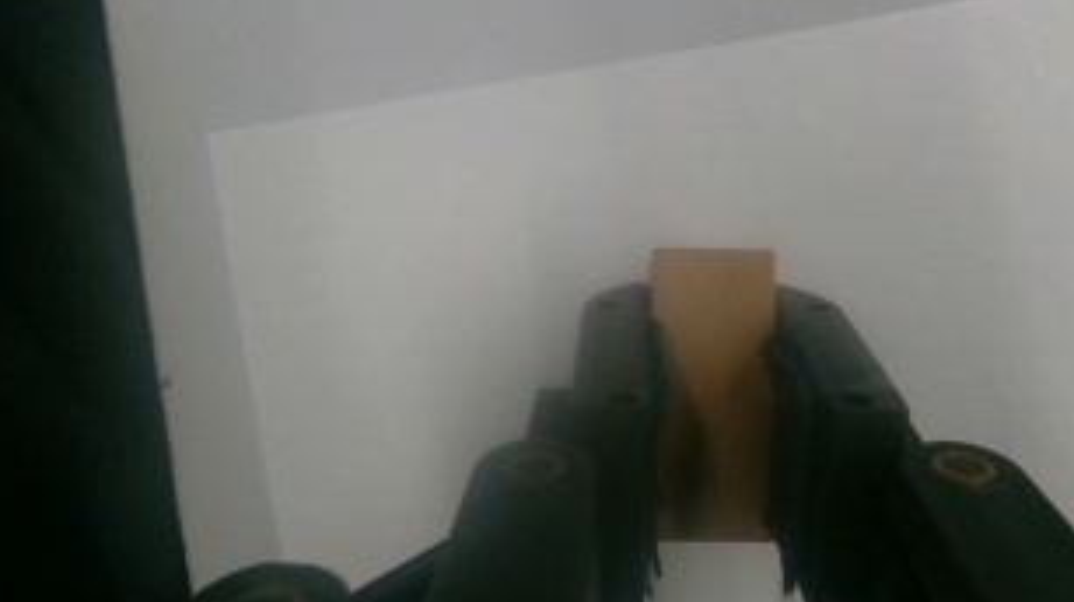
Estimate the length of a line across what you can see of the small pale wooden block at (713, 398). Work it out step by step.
True size ≈ 3.5 cm
Opposite edges: (713, 250), (713, 537)
Size in the image = 537 - 250 = 287 px
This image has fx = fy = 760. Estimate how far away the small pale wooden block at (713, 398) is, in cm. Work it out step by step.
Distance = focal length × true size / size in the image = 760 × 3.5 / 287 = 9.3 cm
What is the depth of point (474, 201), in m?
0.120
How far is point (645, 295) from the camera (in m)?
0.097
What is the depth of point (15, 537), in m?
0.109
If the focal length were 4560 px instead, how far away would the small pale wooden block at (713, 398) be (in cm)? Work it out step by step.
Distance = focal length × true size / size in the image = 4560 × 3.5 / 287 = 55.6 cm
